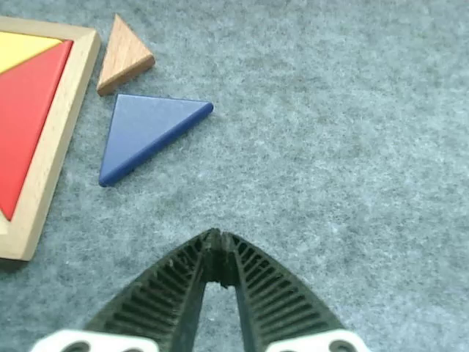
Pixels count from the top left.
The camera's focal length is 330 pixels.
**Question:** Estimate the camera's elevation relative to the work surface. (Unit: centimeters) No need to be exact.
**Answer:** Roughly 15 cm

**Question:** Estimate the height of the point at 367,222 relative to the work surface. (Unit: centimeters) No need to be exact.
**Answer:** Roughly 0 cm

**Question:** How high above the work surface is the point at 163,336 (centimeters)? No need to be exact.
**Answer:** Roughly 7 cm

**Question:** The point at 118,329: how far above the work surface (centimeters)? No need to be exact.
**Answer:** Roughly 7 cm

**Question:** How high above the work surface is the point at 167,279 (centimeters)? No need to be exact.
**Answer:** Roughly 5 cm

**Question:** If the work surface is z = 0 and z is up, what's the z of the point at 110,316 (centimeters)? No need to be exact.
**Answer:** Roughly 6 cm

